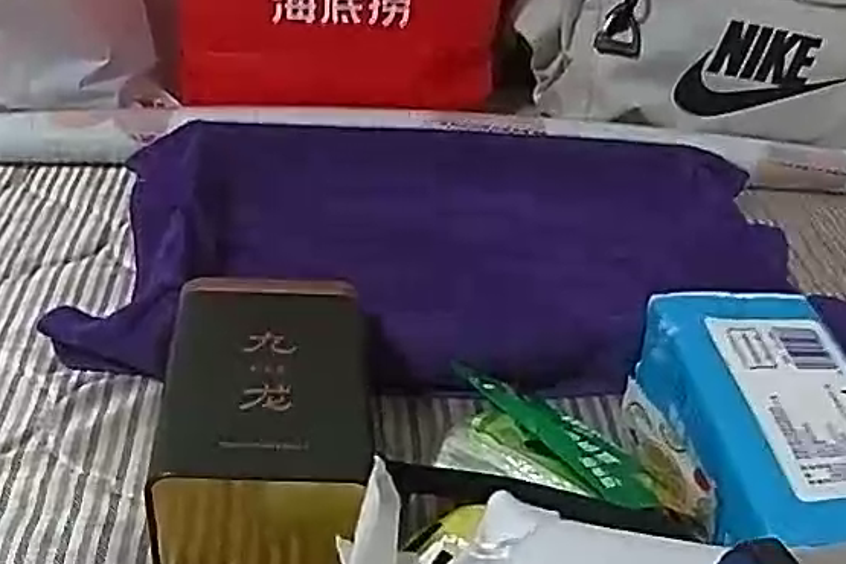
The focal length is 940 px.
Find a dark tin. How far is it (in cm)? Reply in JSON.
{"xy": [261, 426], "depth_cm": 32.8}
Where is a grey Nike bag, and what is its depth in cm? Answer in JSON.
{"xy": [733, 29], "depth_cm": 61.3}
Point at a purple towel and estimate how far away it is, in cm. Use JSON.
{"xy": [459, 243], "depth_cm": 54.7}
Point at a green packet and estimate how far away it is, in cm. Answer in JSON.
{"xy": [551, 441], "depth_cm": 36.0}
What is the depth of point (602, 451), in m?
0.352
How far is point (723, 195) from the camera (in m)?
0.551
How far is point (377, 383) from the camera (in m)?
0.432
